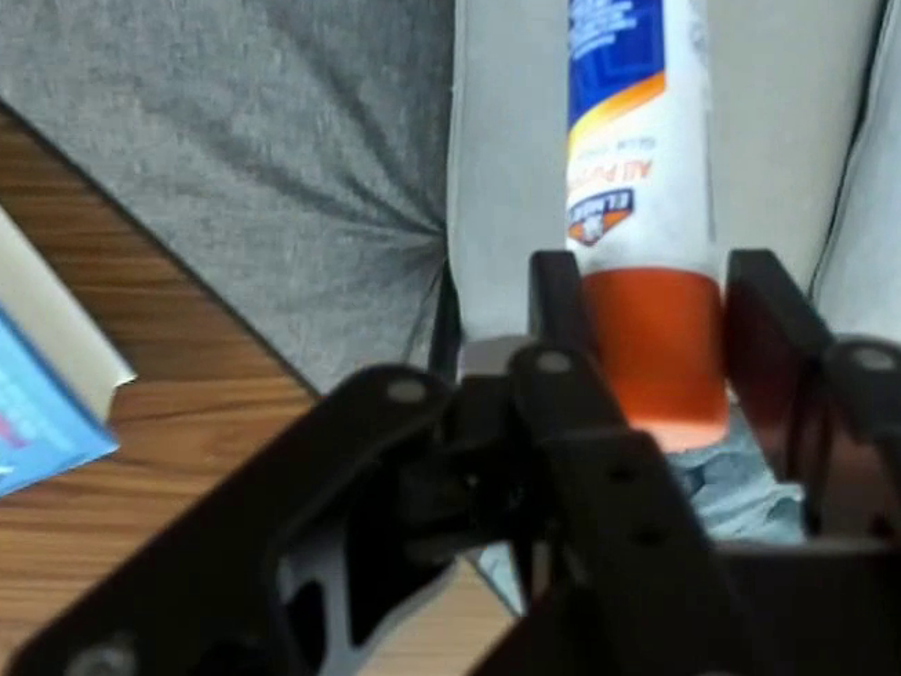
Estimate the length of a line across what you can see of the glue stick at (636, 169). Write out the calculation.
Actual size ~ 2.4 cm
Edge pixels: (568, 173), (708, 166)
Size in the image = sqrt((708 - 568)**2 + (173 - 166)**2) = 140 px
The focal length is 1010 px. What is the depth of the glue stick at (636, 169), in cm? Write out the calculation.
Distance = focal length * actual size / size in the image = 1010 * 2.4 / 140 = 17.3 cm
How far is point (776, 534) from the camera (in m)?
1.105
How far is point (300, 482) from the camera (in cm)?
10.3
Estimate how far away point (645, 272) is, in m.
0.164
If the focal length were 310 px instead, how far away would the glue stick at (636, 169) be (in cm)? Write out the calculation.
Distance = focal length * actual size / size in the image = 310 * 2.4 / 140 = 5.3 cm
